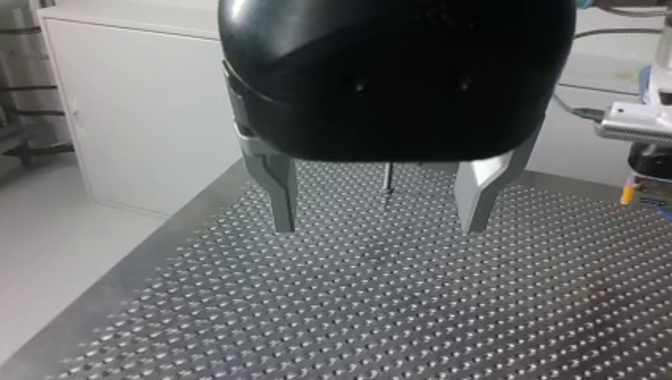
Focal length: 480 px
<question>In this picture, how far from the camera is point (238, 168)? Answer in a sentence.</question>
<answer>Point (238, 168) appears at a camera distance of 761 mm.</answer>
<question>Work out how far point (327, 171) is from the camera's viewpoint. Answer in a sentence.</question>
<answer>The distance between the lens and point (327, 171) is 771 mm.</answer>
<question>How far is point (406, 292) from where the picture was taken? Answer in a sentence.</question>
<answer>The depth of point (406, 292) is 537 mm.</answer>
<question>I want to know how far point (507, 315) is from the camera. Answer in a sentence.</question>
<answer>The distance between the lens and point (507, 315) is 512 mm.</answer>
<question>how far away is point (406, 292) from point (238, 168)
Answer in a sentence.</question>
<answer>Point (238, 168) and point (406, 292) are 360 mm apart.</answer>
<question>Compute the depth of point (387, 281) in camera coordinates. Answer in a sentence.</question>
<answer>From the look of it, point (387, 281) is 551 mm from the camera.</answer>
